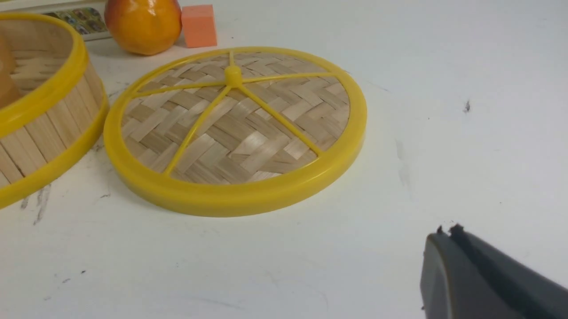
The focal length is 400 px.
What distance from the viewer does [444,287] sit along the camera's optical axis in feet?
0.282

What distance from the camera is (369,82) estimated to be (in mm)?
399

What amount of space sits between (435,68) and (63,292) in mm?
372

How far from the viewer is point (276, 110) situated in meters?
0.319

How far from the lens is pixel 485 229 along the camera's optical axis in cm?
26.5

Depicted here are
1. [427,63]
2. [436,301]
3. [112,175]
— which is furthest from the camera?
[427,63]

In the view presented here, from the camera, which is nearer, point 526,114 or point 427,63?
point 526,114

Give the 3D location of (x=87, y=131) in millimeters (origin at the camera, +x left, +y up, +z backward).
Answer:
(172, 29, -340)

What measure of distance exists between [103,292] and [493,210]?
10.15 inches

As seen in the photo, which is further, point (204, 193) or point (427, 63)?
point (427, 63)

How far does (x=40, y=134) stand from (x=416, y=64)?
344 millimetres

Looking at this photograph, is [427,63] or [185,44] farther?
[185,44]

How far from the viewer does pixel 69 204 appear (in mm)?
300

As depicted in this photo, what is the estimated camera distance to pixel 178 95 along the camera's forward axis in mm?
343

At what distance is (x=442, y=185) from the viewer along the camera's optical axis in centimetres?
29.5

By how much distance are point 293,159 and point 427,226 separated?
10.2cm

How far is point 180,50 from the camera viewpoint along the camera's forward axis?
467 millimetres

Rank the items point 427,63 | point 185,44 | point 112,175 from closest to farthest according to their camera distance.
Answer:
point 112,175
point 427,63
point 185,44

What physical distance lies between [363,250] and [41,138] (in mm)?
247

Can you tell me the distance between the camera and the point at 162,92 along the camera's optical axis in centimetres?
35.3

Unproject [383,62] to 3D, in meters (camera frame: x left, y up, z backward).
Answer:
(-0.096, 0.110, -0.424)

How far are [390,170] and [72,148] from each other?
0.254 meters

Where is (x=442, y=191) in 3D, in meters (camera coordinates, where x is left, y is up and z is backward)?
(-0.108, -0.018, -0.291)
